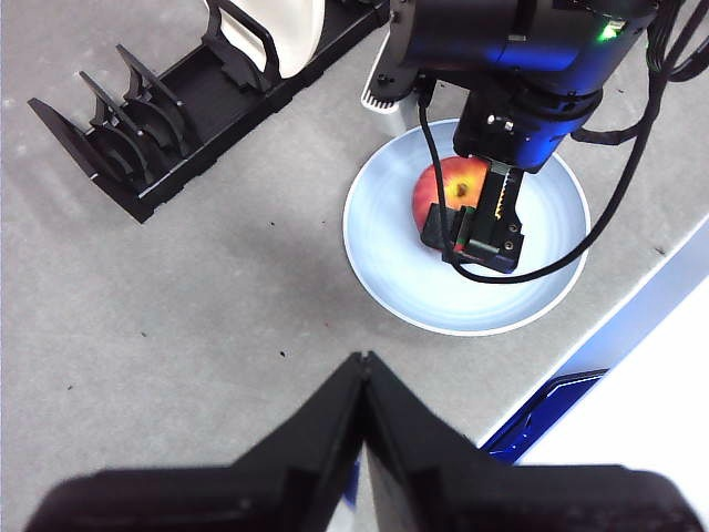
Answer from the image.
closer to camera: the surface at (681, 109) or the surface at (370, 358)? the surface at (370, 358)
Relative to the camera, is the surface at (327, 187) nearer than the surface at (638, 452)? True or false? false
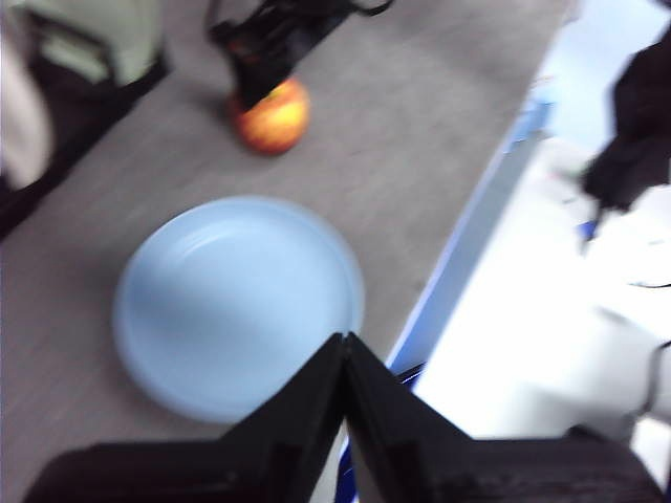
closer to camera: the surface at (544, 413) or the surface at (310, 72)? the surface at (544, 413)
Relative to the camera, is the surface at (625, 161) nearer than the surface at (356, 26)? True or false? true
